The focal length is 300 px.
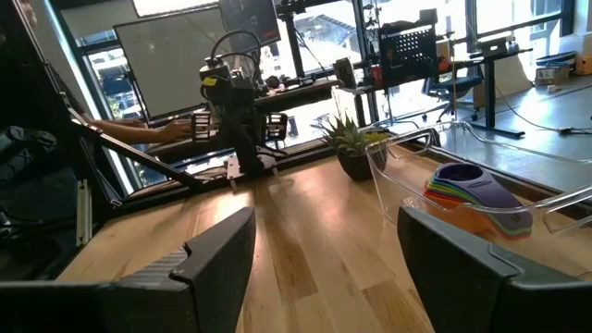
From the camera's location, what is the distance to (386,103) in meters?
3.516

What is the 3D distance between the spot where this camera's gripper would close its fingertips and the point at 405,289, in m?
0.258

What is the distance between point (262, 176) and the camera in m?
0.753

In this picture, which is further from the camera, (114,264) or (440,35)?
(440,35)

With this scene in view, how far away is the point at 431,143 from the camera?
667mm

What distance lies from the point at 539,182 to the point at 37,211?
106.1 cm

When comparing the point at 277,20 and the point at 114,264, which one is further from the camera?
the point at 277,20

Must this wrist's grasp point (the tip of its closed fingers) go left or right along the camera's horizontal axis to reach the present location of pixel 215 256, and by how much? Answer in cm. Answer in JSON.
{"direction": "left", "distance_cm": 3.0}

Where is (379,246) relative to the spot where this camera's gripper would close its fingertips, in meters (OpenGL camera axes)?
(0.091, -0.086, -0.286)

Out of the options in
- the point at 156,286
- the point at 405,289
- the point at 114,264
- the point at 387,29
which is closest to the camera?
the point at 156,286

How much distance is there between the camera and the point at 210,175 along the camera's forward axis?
2.577 ft

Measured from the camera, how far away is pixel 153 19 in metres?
2.725

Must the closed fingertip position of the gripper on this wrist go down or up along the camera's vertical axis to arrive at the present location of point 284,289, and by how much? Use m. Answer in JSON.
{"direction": "down", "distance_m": 0.128}

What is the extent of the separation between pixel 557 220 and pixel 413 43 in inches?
90.76

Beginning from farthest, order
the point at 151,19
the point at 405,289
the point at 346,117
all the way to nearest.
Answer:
the point at 151,19 > the point at 346,117 > the point at 405,289

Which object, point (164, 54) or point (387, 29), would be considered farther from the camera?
point (164, 54)

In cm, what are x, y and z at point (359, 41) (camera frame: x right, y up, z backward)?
(65.1, 145.2, -342.5)

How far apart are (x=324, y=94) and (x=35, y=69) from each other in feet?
2.782

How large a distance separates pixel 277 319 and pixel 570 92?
15.603ft

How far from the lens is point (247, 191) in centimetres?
68.2

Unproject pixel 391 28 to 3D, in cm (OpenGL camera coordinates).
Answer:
(68.6, 107.5, -229.5)

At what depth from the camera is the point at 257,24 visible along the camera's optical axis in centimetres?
123.0

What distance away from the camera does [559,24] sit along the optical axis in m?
4.031

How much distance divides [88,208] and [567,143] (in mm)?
3197

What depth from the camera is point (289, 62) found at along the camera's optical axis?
1.621 meters

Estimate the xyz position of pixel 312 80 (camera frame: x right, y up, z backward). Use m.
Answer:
(0.042, 0.379, -1.308)

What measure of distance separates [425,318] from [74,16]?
156.68 inches
